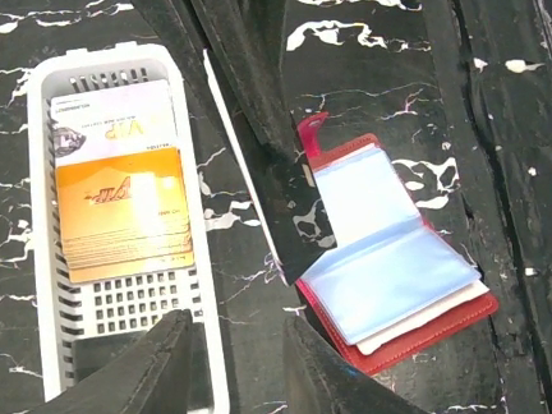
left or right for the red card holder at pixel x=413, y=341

Confirmed: right.

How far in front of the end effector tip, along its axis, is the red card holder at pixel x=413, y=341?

Still 4.0 inches.

